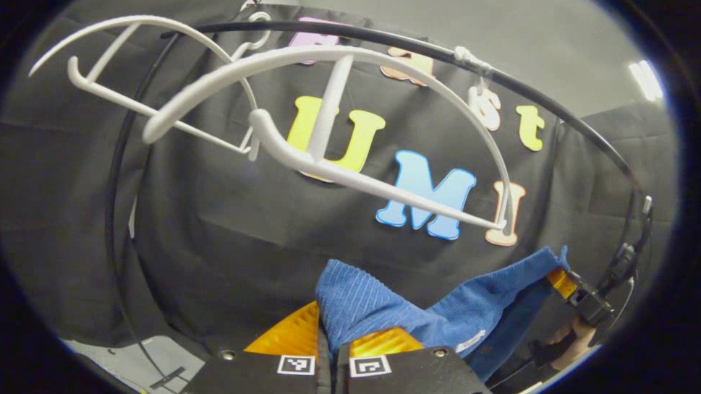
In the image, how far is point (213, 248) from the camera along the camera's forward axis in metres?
0.683

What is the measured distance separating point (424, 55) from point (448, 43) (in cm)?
103.5

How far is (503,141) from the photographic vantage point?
76.3 cm

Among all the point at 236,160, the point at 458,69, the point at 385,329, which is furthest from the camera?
the point at 458,69

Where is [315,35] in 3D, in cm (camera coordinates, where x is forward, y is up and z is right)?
(76.7, 79.7, -13.8)

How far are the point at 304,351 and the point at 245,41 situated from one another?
1.167 metres

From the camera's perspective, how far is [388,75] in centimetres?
80.9

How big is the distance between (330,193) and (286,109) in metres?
0.399

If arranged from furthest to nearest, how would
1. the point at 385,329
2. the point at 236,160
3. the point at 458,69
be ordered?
the point at 458,69, the point at 236,160, the point at 385,329

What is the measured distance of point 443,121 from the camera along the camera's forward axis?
84.3 cm

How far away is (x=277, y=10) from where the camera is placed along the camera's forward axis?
2.471 feet

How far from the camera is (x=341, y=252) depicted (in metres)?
0.745

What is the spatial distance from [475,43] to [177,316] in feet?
7.672

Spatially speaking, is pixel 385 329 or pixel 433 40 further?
pixel 433 40

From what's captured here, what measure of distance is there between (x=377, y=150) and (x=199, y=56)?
93.7cm

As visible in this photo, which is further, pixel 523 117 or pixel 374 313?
pixel 523 117

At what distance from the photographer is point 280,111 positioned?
77.4cm

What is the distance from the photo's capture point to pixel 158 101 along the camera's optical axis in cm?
58.6

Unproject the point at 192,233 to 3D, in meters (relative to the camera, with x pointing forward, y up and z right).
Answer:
(0.670, -0.161, -0.551)

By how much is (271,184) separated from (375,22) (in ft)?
3.286

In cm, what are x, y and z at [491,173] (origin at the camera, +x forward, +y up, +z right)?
(87.1, 10.5, 62.0)

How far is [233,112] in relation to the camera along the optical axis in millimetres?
733

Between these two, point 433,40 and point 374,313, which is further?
point 433,40
